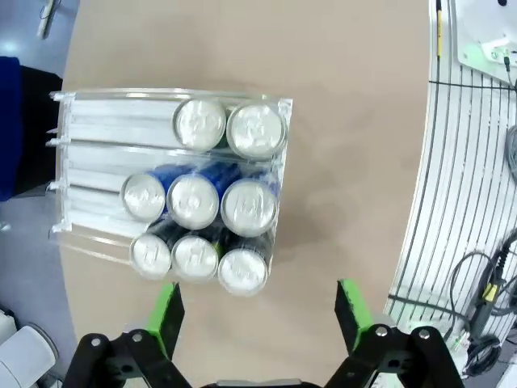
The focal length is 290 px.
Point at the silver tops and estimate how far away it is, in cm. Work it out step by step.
Pixel: (194, 198)
Endpoints: (172, 183), (213, 219)
Span in pixels = √((213 - 172)² + (219 - 183)²) = 55 px
Physical span ≈ 5.2 cm
Depth = focal length × physical span / span in pixels = 290 × 5.2 / 55 = 27.4 cm
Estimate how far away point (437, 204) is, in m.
0.512
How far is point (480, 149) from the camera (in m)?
0.481
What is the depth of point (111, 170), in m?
0.414
